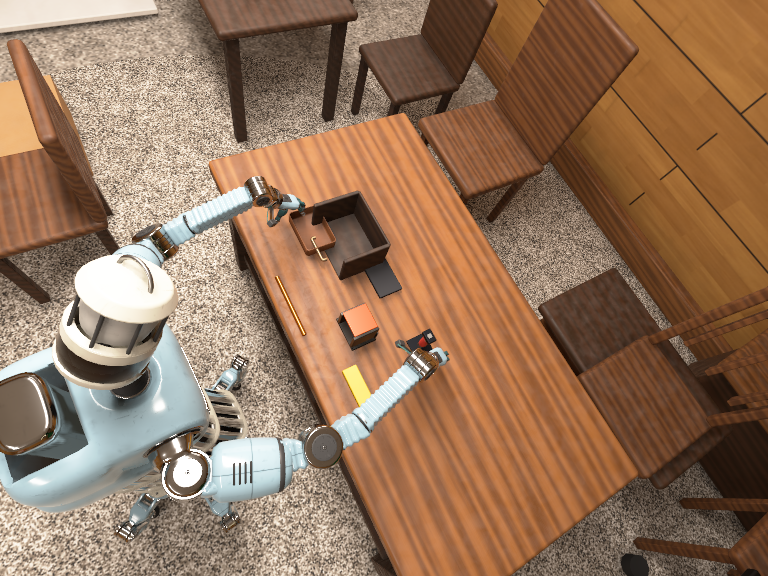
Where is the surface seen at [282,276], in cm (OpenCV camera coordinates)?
(-33.9, -3.8, 148.3)

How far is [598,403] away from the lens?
1.759 meters

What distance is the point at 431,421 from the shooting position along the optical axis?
139.0 cm

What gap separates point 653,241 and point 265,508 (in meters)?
2.715

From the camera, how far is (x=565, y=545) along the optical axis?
2065mm

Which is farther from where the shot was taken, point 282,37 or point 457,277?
point 282,37

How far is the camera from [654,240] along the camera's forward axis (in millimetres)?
2832

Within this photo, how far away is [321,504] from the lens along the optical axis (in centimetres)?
192.0

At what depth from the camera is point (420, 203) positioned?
172.9 centimetres

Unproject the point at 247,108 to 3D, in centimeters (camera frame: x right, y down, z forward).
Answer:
(-83.4, -109.6, 271.5)

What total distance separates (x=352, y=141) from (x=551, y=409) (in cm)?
124.5

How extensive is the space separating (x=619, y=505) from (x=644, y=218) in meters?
1.722

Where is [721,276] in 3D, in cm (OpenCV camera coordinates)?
(193.9, -6.6, 255.4)

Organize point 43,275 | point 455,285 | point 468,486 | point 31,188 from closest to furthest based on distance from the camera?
point 468,486 → point 455,285 → point 31,188 → point 43,275

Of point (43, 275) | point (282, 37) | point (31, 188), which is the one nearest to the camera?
point (31, 188)

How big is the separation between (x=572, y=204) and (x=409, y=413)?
2.185 m

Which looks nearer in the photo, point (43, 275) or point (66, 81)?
point (43, 275)

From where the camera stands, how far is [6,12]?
2553mm

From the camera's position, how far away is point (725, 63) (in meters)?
2.177

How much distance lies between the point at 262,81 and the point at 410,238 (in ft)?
6.066

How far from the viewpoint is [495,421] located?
4.704 ft

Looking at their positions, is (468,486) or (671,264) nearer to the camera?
(468,486)

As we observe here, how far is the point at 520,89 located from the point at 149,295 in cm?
211.4
